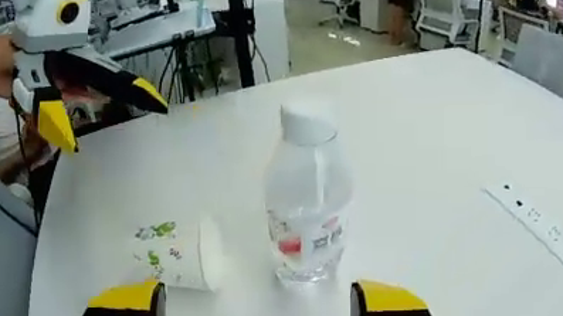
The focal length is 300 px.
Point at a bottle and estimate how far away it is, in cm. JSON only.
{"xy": [307, 182], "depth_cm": 16.9}
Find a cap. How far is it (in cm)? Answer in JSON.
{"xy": [309, 125], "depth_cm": 15.3}
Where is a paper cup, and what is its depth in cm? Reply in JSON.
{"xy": [176, 252], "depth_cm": 22.9}
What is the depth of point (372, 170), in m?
0.370
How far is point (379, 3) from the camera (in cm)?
347.0
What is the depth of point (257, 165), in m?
0.407
